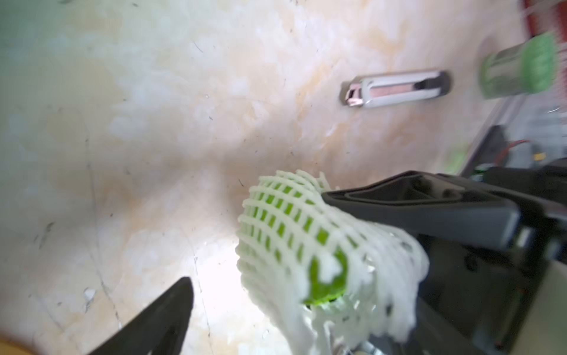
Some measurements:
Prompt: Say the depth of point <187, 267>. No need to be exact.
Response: 16 centimetres

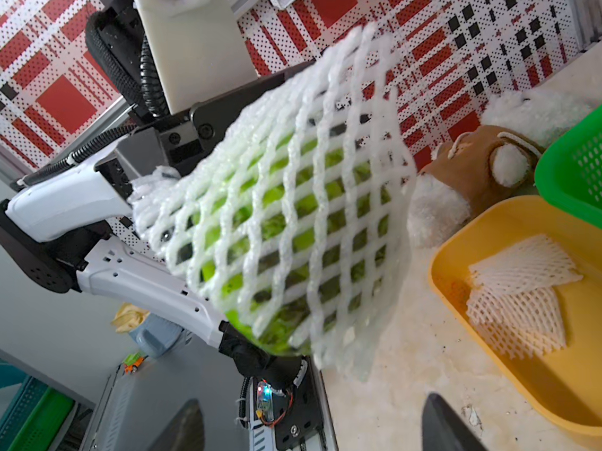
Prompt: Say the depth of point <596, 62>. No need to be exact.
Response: 61 centimetres

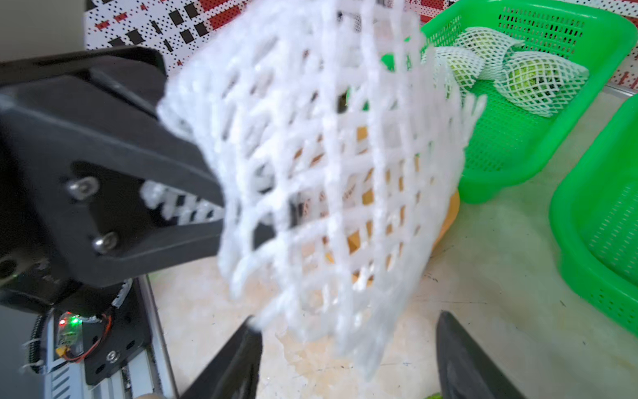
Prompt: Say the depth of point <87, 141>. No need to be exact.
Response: 8 centimetres

